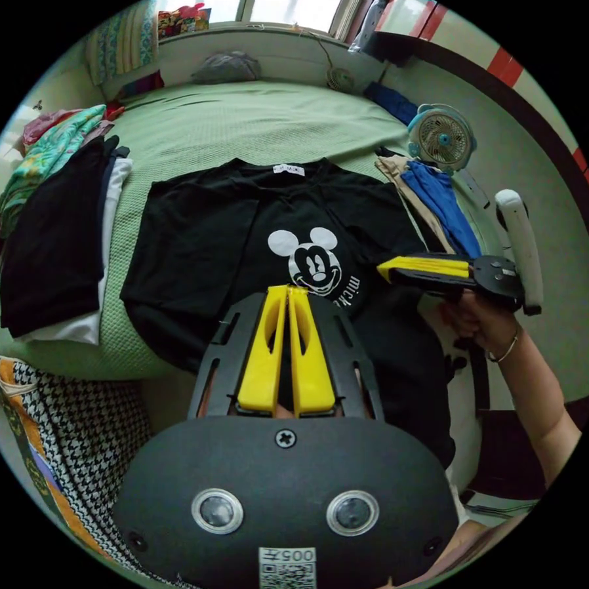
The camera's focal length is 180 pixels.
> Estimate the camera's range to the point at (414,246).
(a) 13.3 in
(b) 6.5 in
(a)
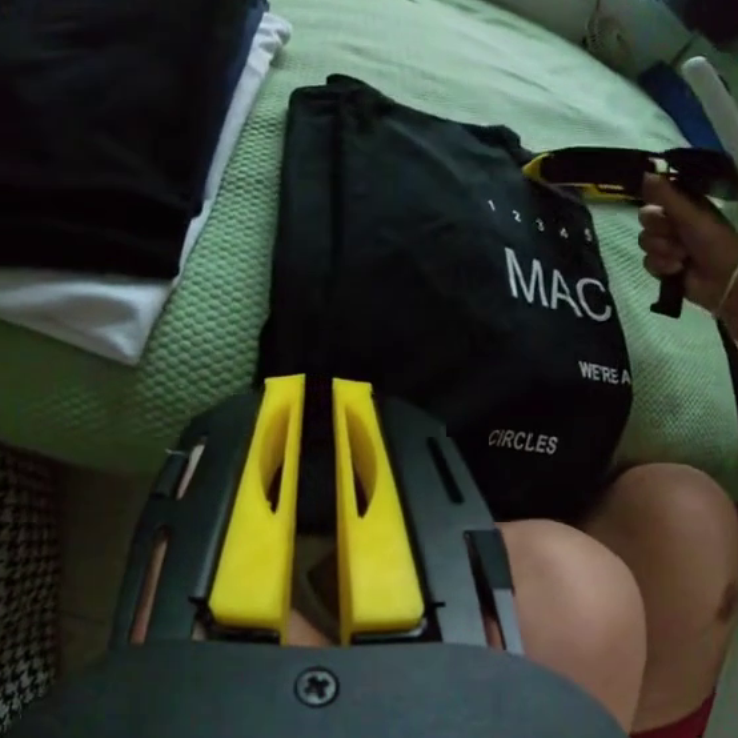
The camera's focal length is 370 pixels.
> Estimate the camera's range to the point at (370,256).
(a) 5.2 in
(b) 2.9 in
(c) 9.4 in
(c)
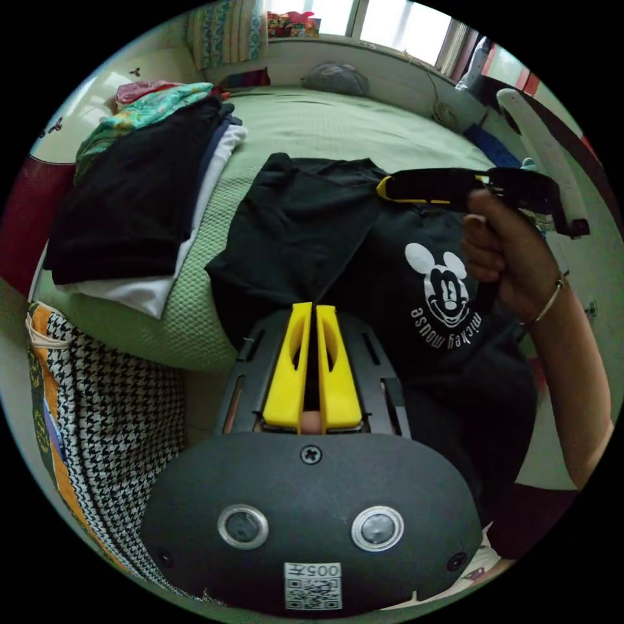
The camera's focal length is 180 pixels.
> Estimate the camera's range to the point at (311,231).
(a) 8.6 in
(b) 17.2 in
(a)
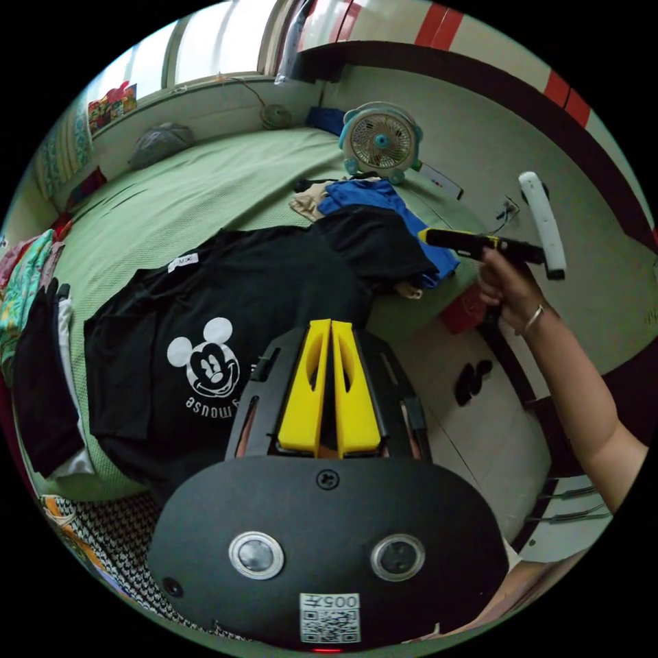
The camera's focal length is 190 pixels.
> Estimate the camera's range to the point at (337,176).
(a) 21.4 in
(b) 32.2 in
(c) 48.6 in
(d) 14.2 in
(a)
